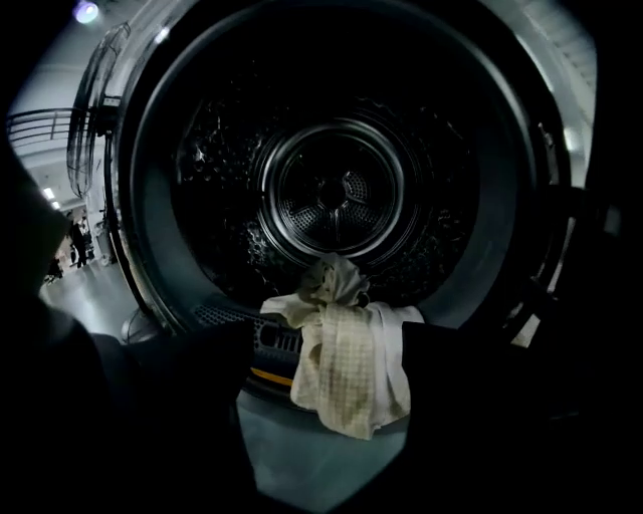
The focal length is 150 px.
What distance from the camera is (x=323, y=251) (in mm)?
562

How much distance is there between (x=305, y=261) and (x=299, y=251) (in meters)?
0.04

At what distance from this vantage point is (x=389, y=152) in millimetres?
413

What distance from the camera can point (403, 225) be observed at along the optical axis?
1.483 feet

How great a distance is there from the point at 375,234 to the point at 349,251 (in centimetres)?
10.9

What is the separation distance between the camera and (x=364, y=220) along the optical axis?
1.673 ft

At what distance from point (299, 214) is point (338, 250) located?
0.19 metres

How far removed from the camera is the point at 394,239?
0.47 meters

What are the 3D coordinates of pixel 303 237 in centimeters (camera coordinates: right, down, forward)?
(-8.3, -5.2, 56.5)

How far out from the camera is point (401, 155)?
396 mm

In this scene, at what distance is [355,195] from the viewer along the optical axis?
0.50m

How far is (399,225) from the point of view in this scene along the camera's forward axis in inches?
18.12

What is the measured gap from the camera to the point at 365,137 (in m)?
0.42

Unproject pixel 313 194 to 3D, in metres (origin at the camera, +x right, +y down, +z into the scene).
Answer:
(-0.043, -0.203, 0.521)

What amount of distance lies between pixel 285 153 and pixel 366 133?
279 mm

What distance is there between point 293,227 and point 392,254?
362 mm

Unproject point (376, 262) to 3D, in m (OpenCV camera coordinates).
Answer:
(0.169, 0.038, 0.495)
